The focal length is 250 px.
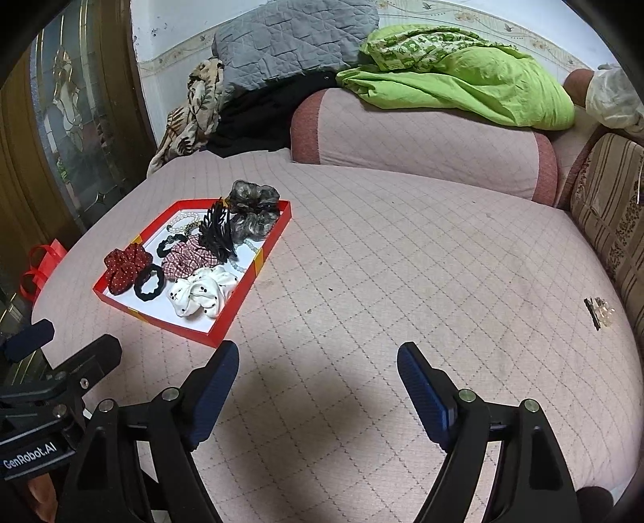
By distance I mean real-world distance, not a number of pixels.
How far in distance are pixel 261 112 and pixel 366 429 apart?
0.804 metres

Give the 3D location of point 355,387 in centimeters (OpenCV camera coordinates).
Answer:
(3.4, 10.0, 20.9)

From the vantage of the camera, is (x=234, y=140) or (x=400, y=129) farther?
(x=234, y=140)

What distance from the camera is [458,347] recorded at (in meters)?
0.227

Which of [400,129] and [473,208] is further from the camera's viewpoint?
[400,129]

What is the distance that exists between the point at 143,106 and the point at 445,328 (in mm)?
1454

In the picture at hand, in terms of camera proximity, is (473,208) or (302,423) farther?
(473,208)

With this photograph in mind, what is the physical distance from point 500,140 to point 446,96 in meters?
0.181

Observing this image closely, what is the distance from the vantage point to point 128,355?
0.753 feet

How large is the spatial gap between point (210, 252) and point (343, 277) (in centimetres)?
18.5

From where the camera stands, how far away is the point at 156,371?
21.8cm

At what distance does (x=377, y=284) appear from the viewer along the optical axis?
0.300 meters

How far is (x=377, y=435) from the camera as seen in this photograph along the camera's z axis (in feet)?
0.571

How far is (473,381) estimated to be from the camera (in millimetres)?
196

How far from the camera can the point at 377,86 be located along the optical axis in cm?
44.9

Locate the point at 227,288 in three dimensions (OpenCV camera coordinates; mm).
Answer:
(-103, 12, 269)

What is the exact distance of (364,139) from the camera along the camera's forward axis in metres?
0.553
